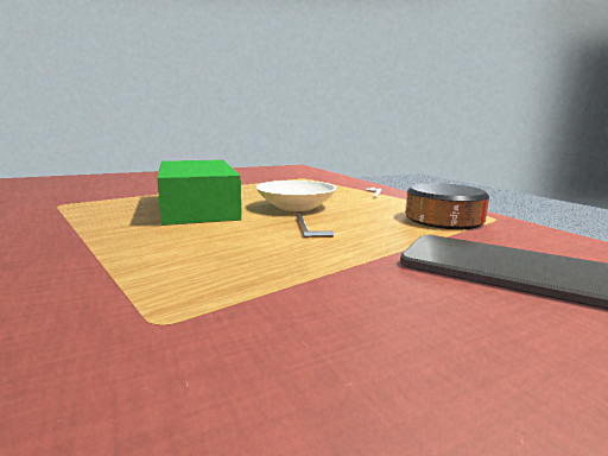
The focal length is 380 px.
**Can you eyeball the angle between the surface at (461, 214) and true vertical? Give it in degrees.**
approximately 0 degrees

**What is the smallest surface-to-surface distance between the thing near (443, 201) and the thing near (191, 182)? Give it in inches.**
approximately 7 inches

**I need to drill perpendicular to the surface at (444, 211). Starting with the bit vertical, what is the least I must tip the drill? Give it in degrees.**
approximately 90 degrees

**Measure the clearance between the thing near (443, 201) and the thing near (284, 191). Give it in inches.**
approximately 3 inches

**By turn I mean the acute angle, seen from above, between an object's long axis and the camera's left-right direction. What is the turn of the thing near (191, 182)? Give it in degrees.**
approximately 72 degrees

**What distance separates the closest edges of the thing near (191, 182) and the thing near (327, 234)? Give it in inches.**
approximately 2 inches

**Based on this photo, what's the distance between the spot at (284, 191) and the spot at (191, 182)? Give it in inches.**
approximately 6 inches

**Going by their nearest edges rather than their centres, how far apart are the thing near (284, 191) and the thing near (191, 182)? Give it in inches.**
approximately 1 inch

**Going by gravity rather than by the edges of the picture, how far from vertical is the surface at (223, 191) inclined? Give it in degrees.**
approximately 0 degrees

